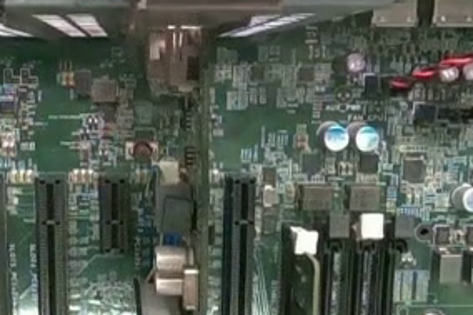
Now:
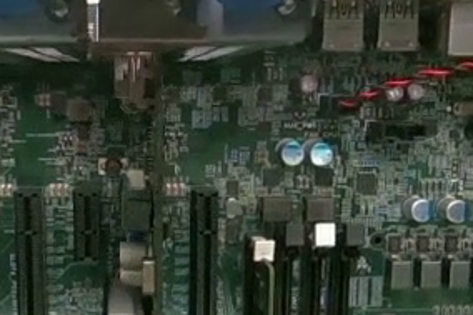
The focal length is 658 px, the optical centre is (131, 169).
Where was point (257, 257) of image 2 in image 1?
[298, 250]
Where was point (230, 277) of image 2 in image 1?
[266, 270]
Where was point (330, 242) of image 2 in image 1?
[377, 234]
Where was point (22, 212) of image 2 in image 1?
[44, 200]
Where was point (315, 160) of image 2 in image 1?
[360, 145]
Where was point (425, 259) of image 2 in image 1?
out of view
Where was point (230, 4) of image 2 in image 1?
out of view
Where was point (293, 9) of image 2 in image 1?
out of view
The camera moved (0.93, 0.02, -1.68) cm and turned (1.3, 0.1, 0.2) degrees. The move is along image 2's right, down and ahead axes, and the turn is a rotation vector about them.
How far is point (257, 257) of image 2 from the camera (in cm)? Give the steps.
In image 1: (298, 250)
Lens distortion: small
Without the rotation = (298, 250) rotated by (-1.3, -0.1, -0.2) degrees = (298, 265)
Parallax in x = 298 - 257 = 41 px
Pixels from centre = 298 - 131 = 167 px
Depth = (focal length * move right - pixels from centre * move ahead) / parallax = (658 * 0.93 - 167 * (-1.68)) / 41 = (611.94 - (-280.56)) / 41 = 892.5 / 41 = 21.8 cm
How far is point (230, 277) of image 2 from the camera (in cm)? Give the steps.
In image 1: (266, 270)
Lens distortion: small
Without the rotation = (266, 270) rotated by (-1.3, -0.1, -0.2) degrees = (266, 285)
Parallax in x = 266 - 230 = 36 px
Pixels from centre = 266 - 131 = 135 px
Depth = (focal length * move right - pixels from centre * move ahead) / parallax = (658 * 0.93 - 135 * (-1.68)) / 36 = (611.94 - (-226.8)) / 36 = 838.74 / 36 = 23.3 cm
